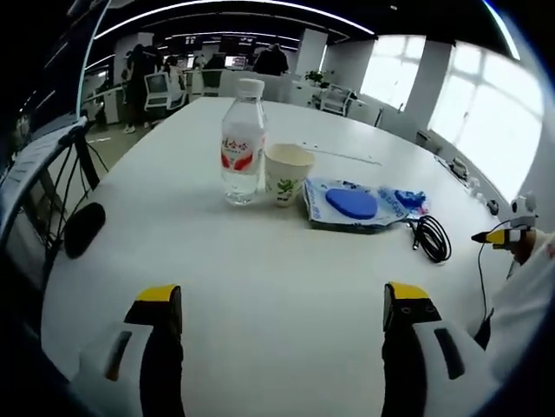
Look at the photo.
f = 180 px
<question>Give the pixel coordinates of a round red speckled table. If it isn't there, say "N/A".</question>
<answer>N/A</answer>
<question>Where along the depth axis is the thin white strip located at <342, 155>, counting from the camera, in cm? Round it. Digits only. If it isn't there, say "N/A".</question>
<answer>50</answer>
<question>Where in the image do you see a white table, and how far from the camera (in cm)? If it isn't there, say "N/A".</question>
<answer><174, 218>, 23 centimeters</answer>
